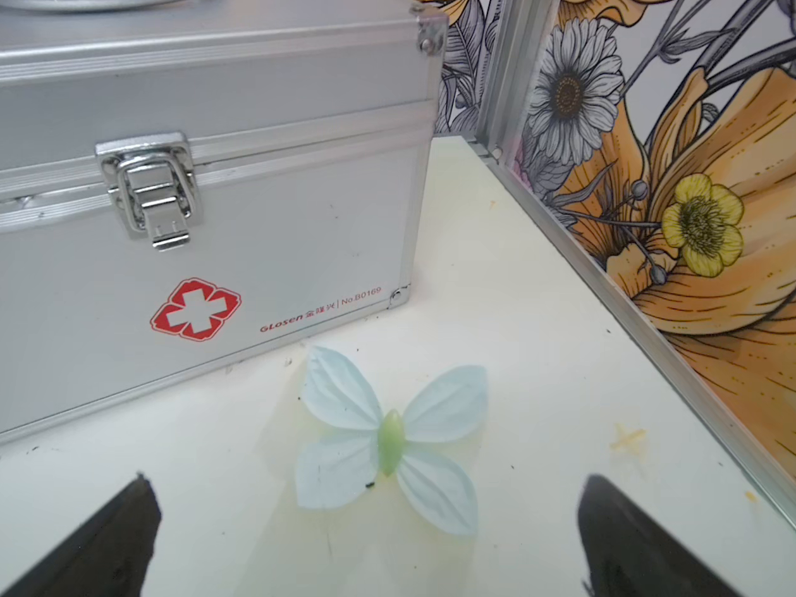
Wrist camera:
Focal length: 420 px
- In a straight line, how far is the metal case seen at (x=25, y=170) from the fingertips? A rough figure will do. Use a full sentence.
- From the fingertips, the distance to the metal case seen at (x=25, y=170) comes to 6 in.
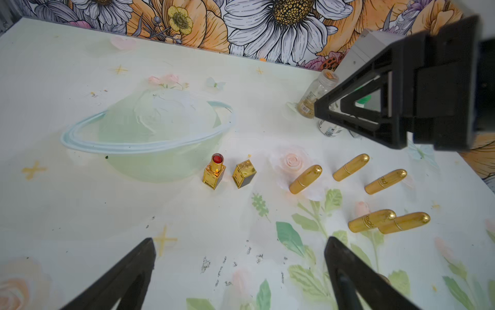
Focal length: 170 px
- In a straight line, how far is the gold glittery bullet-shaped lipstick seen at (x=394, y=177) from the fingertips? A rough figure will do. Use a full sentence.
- From the fingertips, the distance to the gold glittery bullet-shaped lipstick seen at (x=394, y=177) comes to 13 in.
